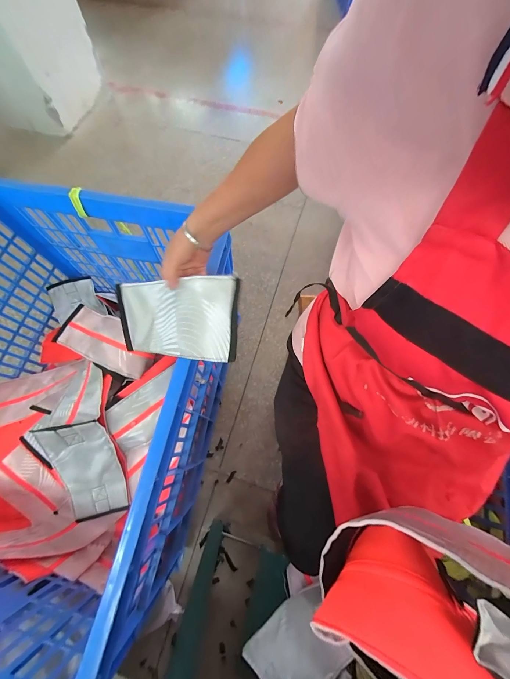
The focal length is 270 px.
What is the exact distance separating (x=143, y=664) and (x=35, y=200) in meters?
1.221

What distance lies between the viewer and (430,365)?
21.4 centimetres

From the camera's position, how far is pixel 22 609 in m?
0.471

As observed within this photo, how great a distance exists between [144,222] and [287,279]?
0.633 meters

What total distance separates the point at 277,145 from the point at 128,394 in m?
0.615

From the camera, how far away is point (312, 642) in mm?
459

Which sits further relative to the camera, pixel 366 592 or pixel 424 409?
pixel 424 409

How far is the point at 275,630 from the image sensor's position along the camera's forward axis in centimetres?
51.8

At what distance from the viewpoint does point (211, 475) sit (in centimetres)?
87.3

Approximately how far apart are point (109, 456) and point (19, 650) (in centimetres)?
30.0

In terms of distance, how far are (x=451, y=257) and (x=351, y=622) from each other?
0.328 metres

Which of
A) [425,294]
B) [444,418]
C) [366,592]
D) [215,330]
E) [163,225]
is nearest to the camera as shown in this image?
[425,294]

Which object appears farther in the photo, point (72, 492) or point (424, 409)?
point (72, 492)

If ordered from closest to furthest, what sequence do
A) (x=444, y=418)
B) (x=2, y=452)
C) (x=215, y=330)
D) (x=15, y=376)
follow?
(x=444, y=418) < (x=215, y=330) < (x=2, y=452) < (x=15, y=376)

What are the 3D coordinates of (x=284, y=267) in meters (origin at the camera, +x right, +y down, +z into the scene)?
(0.126, -0.311, 1.148)

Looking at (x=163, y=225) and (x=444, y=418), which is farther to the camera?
(x=163, y=225)

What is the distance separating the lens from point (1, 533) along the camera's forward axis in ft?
2.067

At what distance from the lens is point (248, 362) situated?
1.008m

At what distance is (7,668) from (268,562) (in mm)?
537

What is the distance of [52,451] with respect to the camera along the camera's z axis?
1.950 feet

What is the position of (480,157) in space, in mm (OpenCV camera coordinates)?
(112, -91, 132)

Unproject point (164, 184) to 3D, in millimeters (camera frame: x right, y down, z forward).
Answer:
(-417, -711, 1222)

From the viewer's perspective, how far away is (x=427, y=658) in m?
0.206
